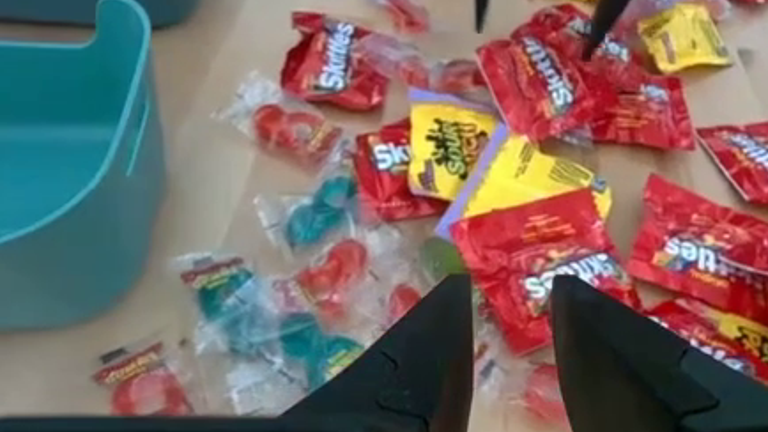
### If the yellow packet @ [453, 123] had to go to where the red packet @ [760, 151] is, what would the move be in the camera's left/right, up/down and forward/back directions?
19.3cm right / 1.3cm down / 3.3cm forward

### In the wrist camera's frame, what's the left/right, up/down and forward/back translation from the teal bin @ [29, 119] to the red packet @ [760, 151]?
41.3cm right / 1.1cm down / 6.6cm forward

